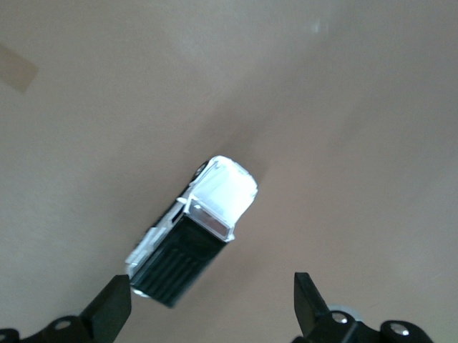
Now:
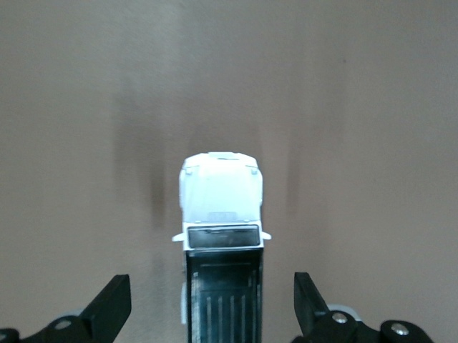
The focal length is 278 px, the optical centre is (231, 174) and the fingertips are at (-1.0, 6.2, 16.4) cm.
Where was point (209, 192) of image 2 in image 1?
[219, 186]
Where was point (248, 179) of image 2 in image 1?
[245, 194]
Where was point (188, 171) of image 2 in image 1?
[217, 165]
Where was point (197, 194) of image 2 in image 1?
[212, 182]
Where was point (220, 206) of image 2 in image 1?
[218, 200]
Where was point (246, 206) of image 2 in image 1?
[232, 210]
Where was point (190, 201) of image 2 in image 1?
[204, 184]
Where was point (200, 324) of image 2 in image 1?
[159, 258]
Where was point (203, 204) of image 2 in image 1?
[210, 192]
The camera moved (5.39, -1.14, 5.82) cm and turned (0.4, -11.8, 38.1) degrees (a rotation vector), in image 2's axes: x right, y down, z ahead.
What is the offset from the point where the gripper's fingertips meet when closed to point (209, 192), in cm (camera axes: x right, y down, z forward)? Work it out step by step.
Same point in image 1: (219, 186)
Lens distortion: small
Without the rotation = (219, 186) rotated by (-0.4, 11.8, -38.1) degrees = (283, 174)
Disparity in x = 283 - 209 = 74 px
Pixels from centre = 283 - 231 = 52 px
Depth = (focal length * move right - pixels from centre * move ahead) / disparity = (278 * 5.39 - 52 * 5.82) / 74 = (1498.42 - 302.64) / 74 = 1195.78 / 74 = 16.2 cm
Right of the camera = (x - centre x) * depth / focal length = (209 - 231) * 16.2 / 278 = -1.3 cm
Down from the camera = (y - centre y) * depth / focal length = (192 - 174) * 16.2 / 278 = 1.0 cm
Offset = (right, down, depth) - fingertips = (-1.3, 1.0, 16.2) - (-1.0, 6.2, 16.4) = (-0.3, -5.2, -0.2) cm
Is that point where the fingertips would close? no
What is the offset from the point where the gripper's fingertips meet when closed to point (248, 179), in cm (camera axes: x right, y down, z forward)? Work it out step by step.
Same point in image 1: (245, 194)
Lens distortion: small
Without the rotation = (245, 194) rotated by (-0.4, 11.8, -38.1) degrees = (310, 164)
Disparity in x = 310 - 248 = 62 px
Pixels from centre = 310 - 231 = 79 px
Depth = (focal length * move right - pixels from centre * move ahead) / disparity = (278 * 5.39 - 79 * 5.82) / 62 = (1498.42 - 459.78) / 62 = 1038.64 / 62 = 16.8 cm
Right of the camera = (x - centre x) * depth / focal length = (248 - 231) * 16.8 / 278 = 1.0 cm
Down from the camera = (y - centre y) * depth / focal length = (179 - 174) * 16.8 / 278 = 0.3 cm
Offset = (right, down, depth) - fingertips = (1.0, 0.3, 16.8) - (-1.0, 6.2, 16.4) = (2.0, -5.9, 0.4) cm
Is that point where the fingertips would close? no
